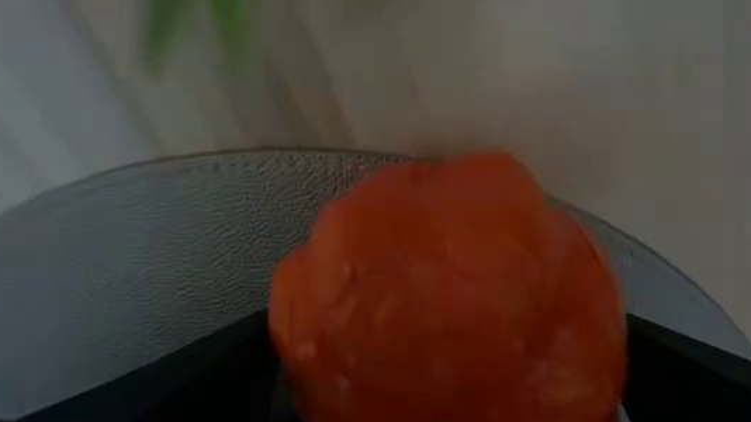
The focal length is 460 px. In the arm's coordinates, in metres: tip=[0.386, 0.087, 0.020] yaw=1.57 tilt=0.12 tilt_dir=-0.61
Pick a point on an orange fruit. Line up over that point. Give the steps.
Orange fruit: pixel (442, 321)
Spot straight below the gripper: (453, 334)
Error right in the image ≈ -0.003 m
Error up in the image ≈ 0.022 m
Image right, in the arm's axes = (cos(yaw), sin(yaw)) = (cos(1.57), sin(1.57)) = (0.001, 1.000)
Image up, in the arm's axes = (-sin(yaw), cos(yaw)) = (-1.000, 0.001)
Move = error right × image right + error up × image up = -0.003 × (0.001, 1.000) + 0.022 × (-1.000, 0.001) = (-0.022, -0.003) m
Goal = tip + move = (0.386, 0.087) + (-0.022, -0.003) = (0.364, 0.084) m
Length of the move = √((-0.022)² + (-0.003)²) = 0.022 m
Already lined up (within 0.02 m)? 0.022 ≥ 0.02, so no
